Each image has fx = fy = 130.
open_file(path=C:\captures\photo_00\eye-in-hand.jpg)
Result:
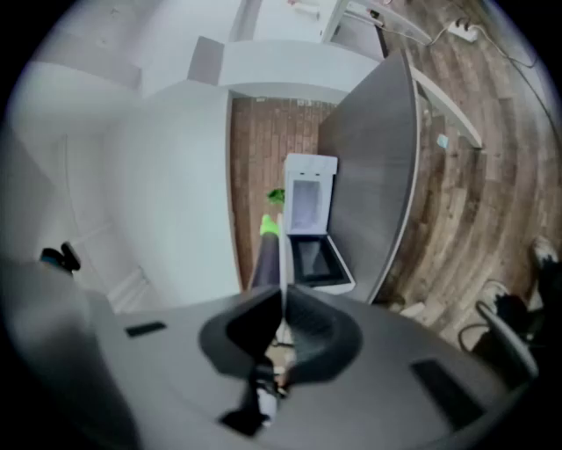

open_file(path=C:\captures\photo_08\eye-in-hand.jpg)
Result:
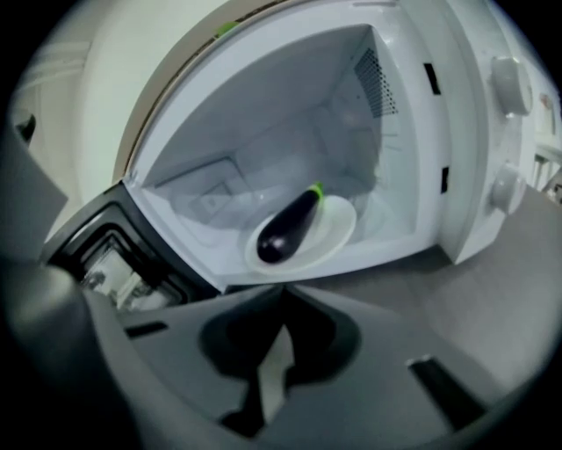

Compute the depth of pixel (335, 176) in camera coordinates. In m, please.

The distance between the lens and pixel (335, 176) is 0.288 meters.

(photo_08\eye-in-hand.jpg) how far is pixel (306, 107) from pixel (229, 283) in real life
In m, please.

The direct distance between pixel (229, 283) and pixel (306, 107) works out to 0.381 meters.

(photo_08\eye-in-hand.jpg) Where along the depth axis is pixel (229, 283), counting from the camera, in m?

The range from the camera to pixel (229, 283) is 0.205 meters.

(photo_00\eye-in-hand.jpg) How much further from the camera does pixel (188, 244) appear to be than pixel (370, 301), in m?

Relative to the camera, pixel (188, 244) is deeper than pixel (370, 301) by 0.633 meters.

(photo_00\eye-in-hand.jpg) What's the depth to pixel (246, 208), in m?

Seen from the camera, pixel (246, 208) lies at a depth of 1.040 meters.

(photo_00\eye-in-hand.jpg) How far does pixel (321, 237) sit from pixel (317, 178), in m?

The vector from pixel (317, 178) to pixel (321, 237) has a length of 0.306 meters.

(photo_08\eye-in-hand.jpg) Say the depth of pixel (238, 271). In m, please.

The estimated depth of pixel (238, 271) from the camera is 0.181 meters.

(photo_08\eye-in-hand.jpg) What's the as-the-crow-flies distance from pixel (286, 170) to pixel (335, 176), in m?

The distance separating pixel (286, 170) and pixel (335, 176) is roughly 0.127 meters.

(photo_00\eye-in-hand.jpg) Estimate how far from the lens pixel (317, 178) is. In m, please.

The distance between the lens and pixel (317, 178) is 0.624 meters.

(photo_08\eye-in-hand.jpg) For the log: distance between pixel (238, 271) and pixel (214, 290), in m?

Measured point to point, pixel (238, 271) and pixel (214, 290) are 0.071 meters apart.

